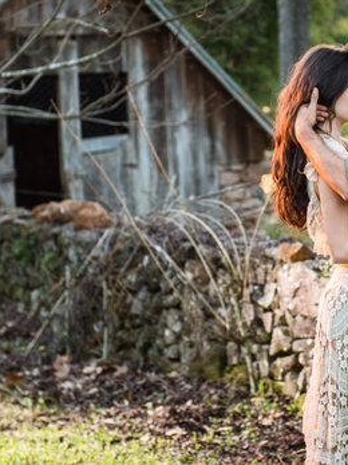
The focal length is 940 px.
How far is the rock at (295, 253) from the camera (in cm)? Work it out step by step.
Edges: (276, 251), (312, 252)
Actual size ≈ 26.8 cm
Size in pixels = √((312 − 276)² + (252 − 251)²) = 36 px
Depth = focal length × actual size / size in pixels = 940 × 26.8 / 36 = 699.8 cm
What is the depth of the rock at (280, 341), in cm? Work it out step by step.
Edges: (280, 326), (280, 355)
Actual size ≈ 20.8 cm
Size in pixels = 355 − 326 = 29 px
Depth = focal length × actual size / size in pixels = 940 × 20.8 / 29 = 674.2 cm
